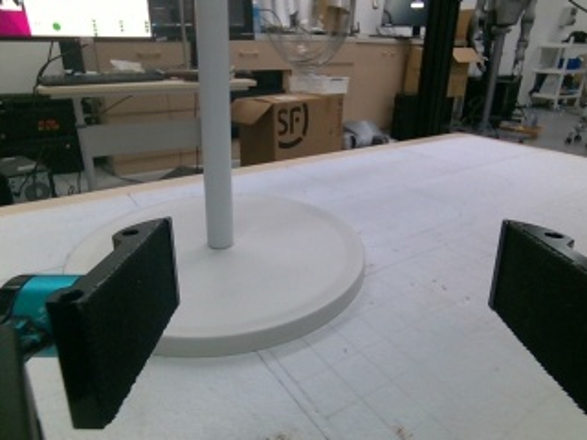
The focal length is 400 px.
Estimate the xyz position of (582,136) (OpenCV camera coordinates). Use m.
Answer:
(2.659, -0.768, 3.620)

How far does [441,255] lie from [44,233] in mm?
328

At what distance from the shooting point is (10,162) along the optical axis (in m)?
1.589

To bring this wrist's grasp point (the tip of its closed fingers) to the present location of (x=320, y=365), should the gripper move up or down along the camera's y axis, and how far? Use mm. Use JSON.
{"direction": "down", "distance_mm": 67}

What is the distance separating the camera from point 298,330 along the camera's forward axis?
0.726 ft

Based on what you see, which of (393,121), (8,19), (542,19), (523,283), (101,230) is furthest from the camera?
(542,19)

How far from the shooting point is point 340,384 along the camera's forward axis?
0.192 meters

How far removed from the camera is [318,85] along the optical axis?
7.902 ft

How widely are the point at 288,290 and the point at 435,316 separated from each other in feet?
0.297

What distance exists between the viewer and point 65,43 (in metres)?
1.592

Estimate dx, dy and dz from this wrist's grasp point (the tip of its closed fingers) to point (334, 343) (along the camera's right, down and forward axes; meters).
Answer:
(0.012, 0.060, 0.104)

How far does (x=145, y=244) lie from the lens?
0.282 ft

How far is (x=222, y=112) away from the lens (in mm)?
257

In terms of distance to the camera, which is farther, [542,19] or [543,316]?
[542,19]

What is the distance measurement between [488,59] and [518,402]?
3.798 meters

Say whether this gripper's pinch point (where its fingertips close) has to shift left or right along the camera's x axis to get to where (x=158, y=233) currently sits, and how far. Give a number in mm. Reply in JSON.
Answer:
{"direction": "left", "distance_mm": 42}

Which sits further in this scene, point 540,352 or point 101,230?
point 101,230

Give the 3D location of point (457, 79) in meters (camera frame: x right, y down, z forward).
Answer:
(1.241, -1.061, 2.992)

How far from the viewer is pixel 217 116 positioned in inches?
10.10

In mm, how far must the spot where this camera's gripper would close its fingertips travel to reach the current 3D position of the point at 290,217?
232

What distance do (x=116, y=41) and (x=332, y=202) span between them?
5.290ft

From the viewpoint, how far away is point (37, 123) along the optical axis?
7.699ft

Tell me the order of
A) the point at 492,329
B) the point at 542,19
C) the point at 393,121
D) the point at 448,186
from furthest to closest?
the point at 542,19, the point at 393,121, the point at 448,186, the point at 492,329

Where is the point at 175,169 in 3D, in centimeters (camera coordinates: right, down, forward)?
(-76.2, -32.5, 257.2)

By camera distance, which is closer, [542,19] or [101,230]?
[101,230]

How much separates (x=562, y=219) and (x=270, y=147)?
63.54 inches

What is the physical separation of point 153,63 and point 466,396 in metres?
2.375
